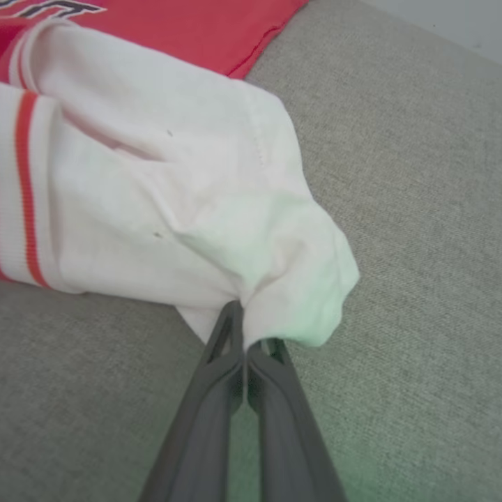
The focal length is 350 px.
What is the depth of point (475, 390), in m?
0.116
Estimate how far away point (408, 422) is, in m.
0.108
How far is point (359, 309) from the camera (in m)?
0.125
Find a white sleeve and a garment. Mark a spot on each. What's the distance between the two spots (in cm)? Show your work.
White sleeve: pixel (184, 224), depth ≈ 9.0 cm
Garment: pixel (63, 159), depth ≈ 8.9 cm
Gap across the image ≈ 3.5 cm
Depth gap = 9.0 − 8.9 = 0.1 cm
Total distance = √(gap across the image² + depth gap²) = √(3.5² + 0.1²) = 3.5 cm
